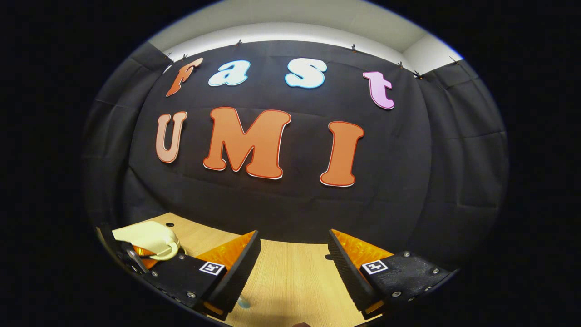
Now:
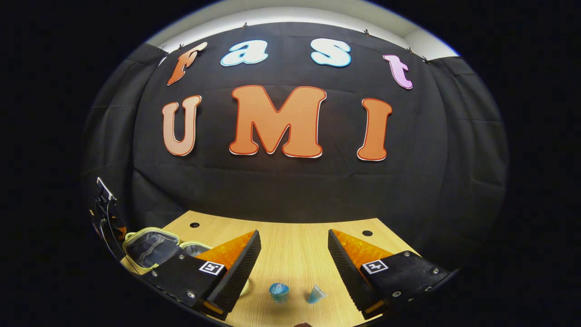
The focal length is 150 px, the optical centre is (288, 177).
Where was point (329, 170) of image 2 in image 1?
[288, 192]
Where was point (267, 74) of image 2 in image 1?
[242, 96]
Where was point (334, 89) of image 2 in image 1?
[300, 112]
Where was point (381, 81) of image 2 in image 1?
[355, 102]
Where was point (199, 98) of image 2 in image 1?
[185, 114]
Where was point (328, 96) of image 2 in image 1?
[293, 120]
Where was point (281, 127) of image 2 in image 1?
[246, 148]
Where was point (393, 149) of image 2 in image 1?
[364, 174]
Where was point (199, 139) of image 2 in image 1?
[182, 151]
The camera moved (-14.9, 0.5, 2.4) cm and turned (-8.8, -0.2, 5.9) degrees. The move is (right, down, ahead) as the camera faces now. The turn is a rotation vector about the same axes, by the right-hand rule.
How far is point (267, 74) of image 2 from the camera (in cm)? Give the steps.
Match in image 1: (242, 96)
Lens distortion: too large to triangulate
Estimated depth ≈ 43.0 cm
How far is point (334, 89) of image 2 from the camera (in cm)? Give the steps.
Match in image 1: (300, 112)
Lens distortion: too large to triangulate
Estimated depth ≈ 44.0 cm
